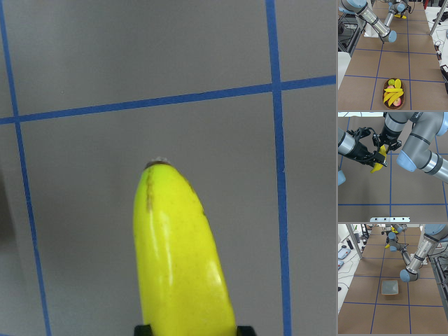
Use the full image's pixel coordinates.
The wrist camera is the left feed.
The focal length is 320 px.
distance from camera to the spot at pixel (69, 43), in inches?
18.7 in
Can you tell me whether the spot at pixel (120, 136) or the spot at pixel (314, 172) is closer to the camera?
The spot at pixel (314, 172)
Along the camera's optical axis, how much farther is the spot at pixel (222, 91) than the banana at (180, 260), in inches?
10.5 in
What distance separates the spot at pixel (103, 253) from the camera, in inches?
20.2 in
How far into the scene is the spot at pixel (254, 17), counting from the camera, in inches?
15.4 in
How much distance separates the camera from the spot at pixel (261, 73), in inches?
15.7 in
